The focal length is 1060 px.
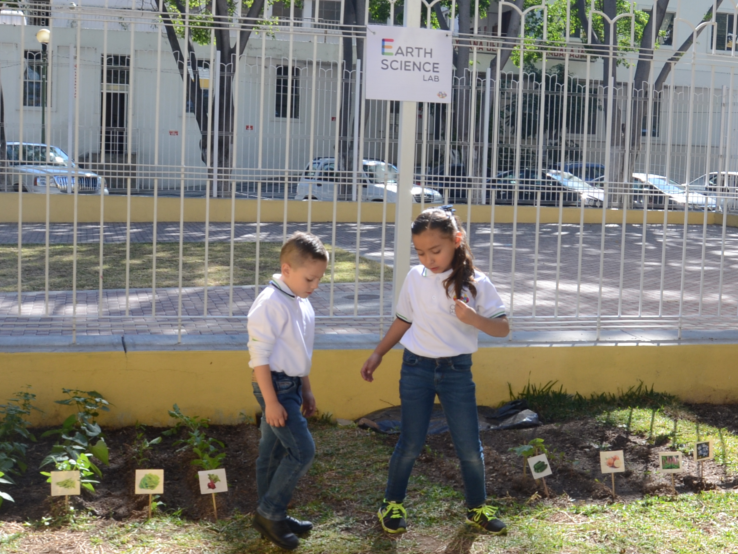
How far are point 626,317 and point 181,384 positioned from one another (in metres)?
2.92

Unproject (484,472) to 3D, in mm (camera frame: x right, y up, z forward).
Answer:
(537, -901, 4876)

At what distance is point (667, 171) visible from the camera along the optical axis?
22.0 feet

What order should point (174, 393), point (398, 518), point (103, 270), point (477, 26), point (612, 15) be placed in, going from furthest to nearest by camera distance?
point (612, 15) > point (103, 270) > point (477, 26) > point (174, 393) > point (398, 518)

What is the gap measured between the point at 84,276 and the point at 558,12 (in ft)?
17.6

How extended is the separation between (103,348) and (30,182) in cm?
410

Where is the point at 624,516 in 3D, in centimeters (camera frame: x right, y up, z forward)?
(116, -109, 473)

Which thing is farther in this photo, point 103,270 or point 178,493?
point 103,270

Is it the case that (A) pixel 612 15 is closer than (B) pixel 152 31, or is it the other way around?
(B) pixel 152 31

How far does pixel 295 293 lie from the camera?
167 inches

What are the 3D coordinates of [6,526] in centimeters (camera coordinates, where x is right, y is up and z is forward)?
(-148, -103, 466)

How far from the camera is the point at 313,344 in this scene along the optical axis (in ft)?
18.8

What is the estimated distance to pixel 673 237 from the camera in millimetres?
15850

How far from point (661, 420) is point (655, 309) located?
3.44 metres

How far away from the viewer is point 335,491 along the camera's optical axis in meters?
5.08

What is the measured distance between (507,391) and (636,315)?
1441mm

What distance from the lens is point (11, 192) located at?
7356 millimetres

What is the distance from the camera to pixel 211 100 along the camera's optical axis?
6.32 m

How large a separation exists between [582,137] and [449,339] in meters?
2.93

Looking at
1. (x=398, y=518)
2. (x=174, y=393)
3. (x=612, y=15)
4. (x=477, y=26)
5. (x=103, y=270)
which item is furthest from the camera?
(x=612, y=15)

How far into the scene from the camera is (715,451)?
5644 millimetres

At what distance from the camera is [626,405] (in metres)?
6.46
